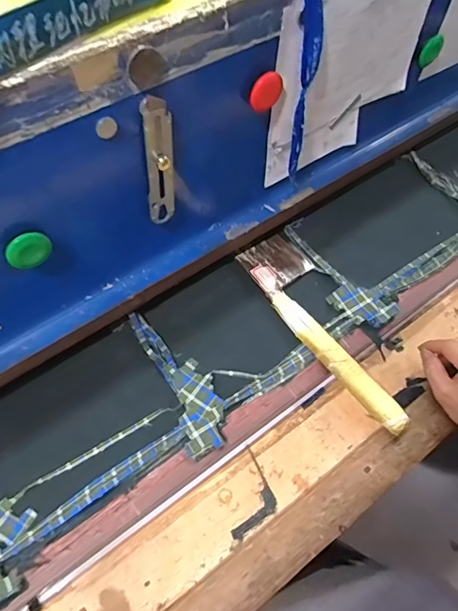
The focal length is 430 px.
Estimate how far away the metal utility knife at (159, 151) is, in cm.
42.0
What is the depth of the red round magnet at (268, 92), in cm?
43.6
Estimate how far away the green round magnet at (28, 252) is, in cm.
39.1
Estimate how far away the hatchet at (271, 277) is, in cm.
55.8
